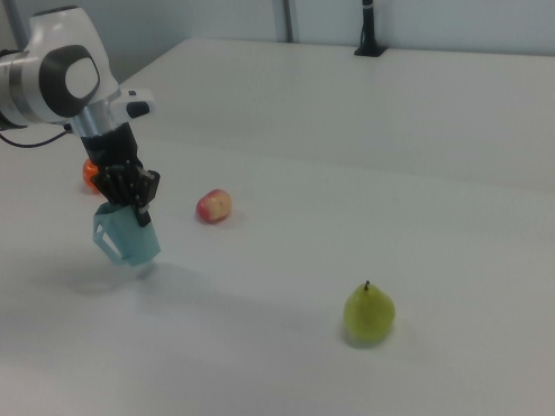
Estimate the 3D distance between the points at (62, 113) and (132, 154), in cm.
16.2
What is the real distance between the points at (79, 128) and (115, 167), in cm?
9.1
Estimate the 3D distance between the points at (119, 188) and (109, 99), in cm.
15.9
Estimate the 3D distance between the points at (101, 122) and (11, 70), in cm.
15.2
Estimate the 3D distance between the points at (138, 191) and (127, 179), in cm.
3.2
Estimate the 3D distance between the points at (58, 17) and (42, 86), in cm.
11.6
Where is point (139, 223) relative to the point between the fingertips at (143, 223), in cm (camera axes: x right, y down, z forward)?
-0.5, 0.0, -0.1
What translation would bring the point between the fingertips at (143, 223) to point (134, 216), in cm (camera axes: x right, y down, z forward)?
-1.2, -1.2, -1.3
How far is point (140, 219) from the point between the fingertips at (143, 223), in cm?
2.1
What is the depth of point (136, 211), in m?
1.09
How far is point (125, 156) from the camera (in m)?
1.03
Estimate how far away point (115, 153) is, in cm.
101.6
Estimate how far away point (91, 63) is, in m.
0.93
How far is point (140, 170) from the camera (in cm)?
104.3
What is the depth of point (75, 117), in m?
0.98
